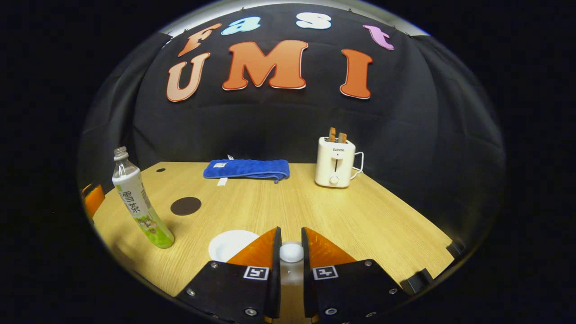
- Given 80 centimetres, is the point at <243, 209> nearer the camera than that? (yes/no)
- yes
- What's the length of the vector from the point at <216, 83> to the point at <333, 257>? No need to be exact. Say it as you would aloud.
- seventy-eight centimetres
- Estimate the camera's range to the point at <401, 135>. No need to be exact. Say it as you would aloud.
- fifty-seven centimetres
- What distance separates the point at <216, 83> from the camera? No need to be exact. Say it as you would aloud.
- fifty-two centimetres
